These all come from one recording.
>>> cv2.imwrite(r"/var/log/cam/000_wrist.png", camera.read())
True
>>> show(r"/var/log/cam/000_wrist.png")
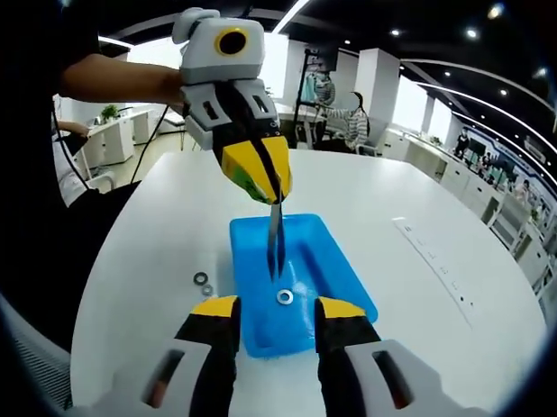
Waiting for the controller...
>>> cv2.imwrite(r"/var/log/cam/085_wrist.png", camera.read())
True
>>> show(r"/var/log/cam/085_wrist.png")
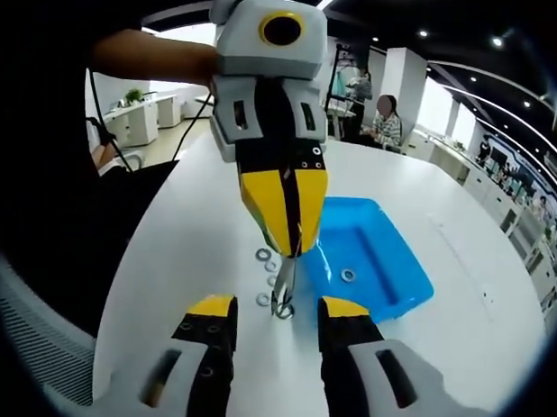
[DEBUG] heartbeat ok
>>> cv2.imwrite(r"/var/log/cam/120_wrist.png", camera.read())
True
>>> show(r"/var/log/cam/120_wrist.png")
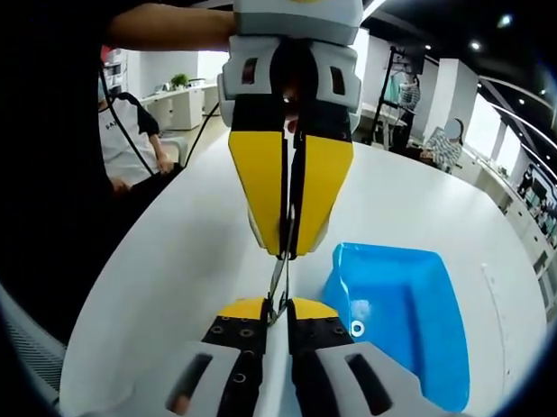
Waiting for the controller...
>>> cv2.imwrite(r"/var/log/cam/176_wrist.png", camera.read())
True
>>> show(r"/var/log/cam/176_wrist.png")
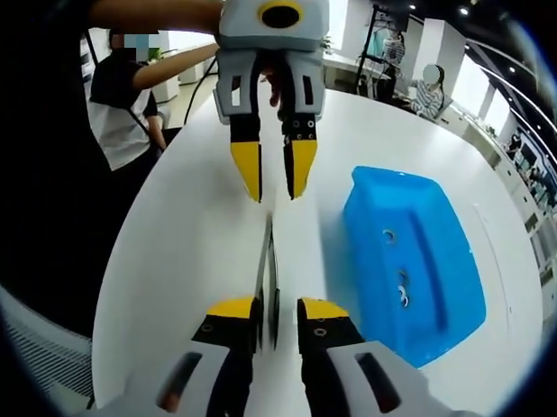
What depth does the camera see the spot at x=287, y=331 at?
About 12 cm from the camera.
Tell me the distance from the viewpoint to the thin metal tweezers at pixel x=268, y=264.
Maybe 15 cm.
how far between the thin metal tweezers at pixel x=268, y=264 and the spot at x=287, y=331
Looks like 6 cm.
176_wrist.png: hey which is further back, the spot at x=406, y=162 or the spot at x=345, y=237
The more distant is the spot at x=406, y=162.
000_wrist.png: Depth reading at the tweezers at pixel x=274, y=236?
About 15 cm.
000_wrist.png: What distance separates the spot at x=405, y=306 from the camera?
Roughly 19 cm from the viewpoint.
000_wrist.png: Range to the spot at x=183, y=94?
Approximately 13 cm.
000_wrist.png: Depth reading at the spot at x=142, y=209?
It's 31 cm away.
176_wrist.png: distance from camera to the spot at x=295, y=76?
About 12 cm.
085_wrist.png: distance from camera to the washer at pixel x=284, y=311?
It's about 17 cm away.
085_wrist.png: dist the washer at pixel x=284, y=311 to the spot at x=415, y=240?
Approximately 27 cm.
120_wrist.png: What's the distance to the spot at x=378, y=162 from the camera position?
Around 43 cm.
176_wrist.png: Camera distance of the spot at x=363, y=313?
12 cm, roughly.
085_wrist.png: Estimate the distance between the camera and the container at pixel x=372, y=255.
It's 24 cm away.
